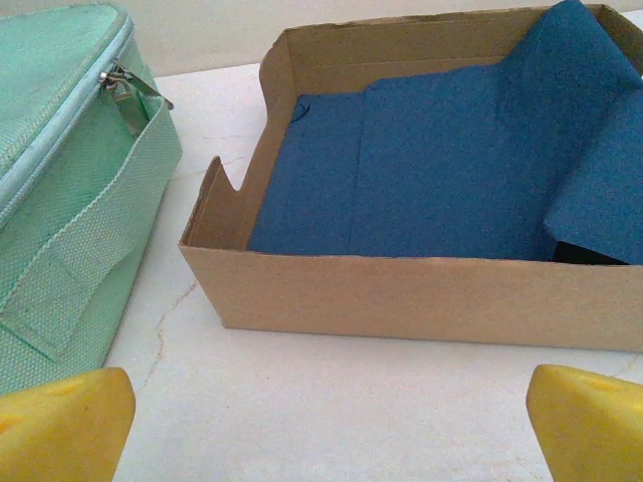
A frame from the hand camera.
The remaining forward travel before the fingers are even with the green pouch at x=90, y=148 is 4.2 inches.
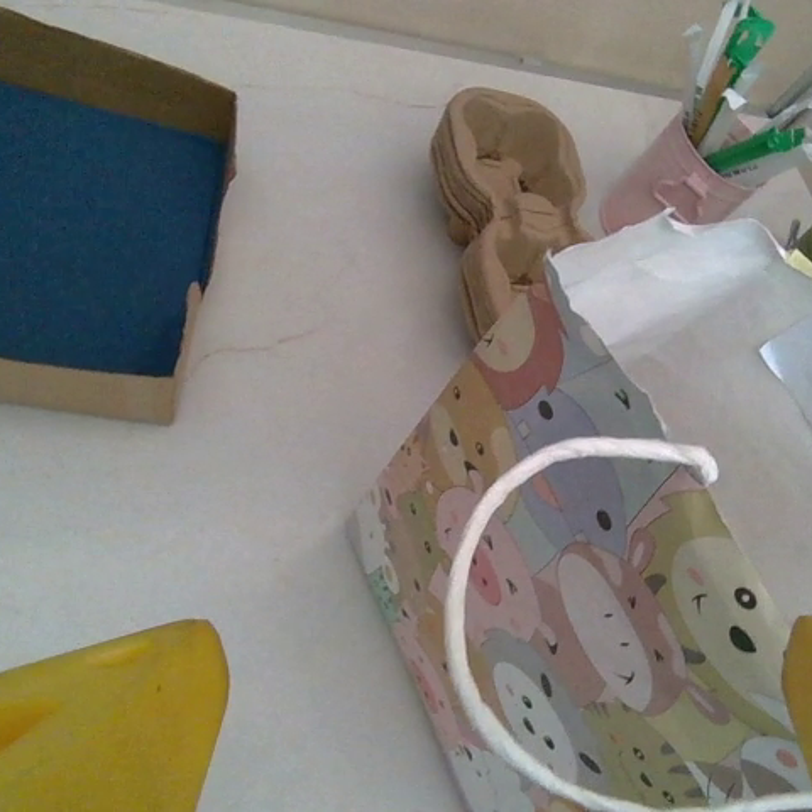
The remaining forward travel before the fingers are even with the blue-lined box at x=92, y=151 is 14.3 inches.
